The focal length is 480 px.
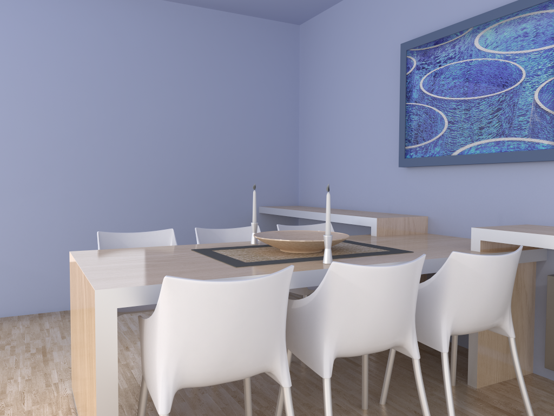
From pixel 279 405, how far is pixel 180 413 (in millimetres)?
504

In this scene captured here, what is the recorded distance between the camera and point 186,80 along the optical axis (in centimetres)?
441

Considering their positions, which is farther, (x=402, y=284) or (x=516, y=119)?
(x=516, y=119)

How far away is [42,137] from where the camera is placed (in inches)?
153

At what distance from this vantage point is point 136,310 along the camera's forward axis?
8.21 feet

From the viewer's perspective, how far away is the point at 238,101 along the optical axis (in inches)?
183

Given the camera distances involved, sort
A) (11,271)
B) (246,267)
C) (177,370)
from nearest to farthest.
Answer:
1. (177,370)
2. (246,267)
3. (11,271)

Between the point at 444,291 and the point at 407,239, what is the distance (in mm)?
1033

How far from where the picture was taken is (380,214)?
357 centimetres

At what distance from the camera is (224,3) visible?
4348mm

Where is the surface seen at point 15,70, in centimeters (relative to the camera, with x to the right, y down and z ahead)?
(-205, -108, 377)

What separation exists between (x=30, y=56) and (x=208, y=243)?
7.31ft

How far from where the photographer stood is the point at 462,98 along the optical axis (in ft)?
9.97

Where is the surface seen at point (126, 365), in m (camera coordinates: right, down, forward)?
(-0.88, 0.92, 2.80)

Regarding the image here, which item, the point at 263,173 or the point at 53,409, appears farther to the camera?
the point at 263,173

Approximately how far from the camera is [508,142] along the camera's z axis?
2.76 meters

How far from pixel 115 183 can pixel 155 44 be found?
129 centimetres

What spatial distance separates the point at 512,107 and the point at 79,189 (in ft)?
10.8

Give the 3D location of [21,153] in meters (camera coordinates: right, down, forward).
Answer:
(-2.03, -0.44, 3.82)

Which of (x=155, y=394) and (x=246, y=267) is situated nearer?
(x=155, y=394)

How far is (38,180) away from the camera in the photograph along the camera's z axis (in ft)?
12.7

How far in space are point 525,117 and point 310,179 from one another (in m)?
2.40

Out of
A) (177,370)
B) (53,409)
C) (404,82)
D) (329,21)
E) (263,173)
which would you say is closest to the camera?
(177,370)
